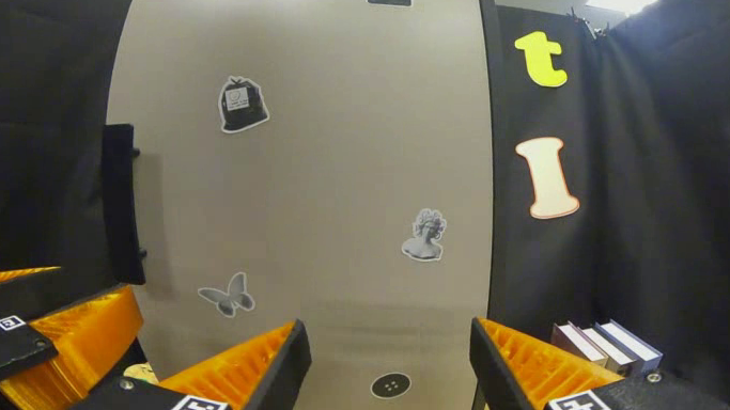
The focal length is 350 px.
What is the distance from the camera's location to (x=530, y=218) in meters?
0.926

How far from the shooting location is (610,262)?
0.832m

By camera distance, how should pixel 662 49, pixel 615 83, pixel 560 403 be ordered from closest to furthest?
pixel 560 403
pixel 662 49
pixel 615 83

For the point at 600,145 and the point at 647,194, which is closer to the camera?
the point at 647,194

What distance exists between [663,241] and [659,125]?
406 mm

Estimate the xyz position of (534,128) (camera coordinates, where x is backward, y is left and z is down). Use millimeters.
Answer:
(-1004, -564, -279)

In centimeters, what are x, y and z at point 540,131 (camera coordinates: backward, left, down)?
(-99.8, -58.1, -26.6)

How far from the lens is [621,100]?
0.873 metres

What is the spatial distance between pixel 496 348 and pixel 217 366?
0.105m

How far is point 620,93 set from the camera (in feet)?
2.889

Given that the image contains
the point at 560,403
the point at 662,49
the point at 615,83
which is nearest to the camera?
the point at 560,403

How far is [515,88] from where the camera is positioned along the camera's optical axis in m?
1.047

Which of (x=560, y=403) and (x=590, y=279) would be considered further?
(x=590, y=279)

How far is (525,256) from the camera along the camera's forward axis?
89.8cm

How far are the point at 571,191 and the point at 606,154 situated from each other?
20.7 cm

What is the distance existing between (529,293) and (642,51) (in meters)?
1.000

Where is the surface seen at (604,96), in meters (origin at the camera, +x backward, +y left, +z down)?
(-0.942, -0.859, -0.422)

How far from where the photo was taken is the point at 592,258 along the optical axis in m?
0.872

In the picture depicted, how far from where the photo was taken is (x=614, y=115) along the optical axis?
89.8 centimetres

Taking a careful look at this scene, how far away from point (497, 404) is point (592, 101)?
1.283m

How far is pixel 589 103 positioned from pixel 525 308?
33.19 inches

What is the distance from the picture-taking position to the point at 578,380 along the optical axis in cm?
8.1

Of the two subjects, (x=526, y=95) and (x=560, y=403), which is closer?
(x=560, y=403)
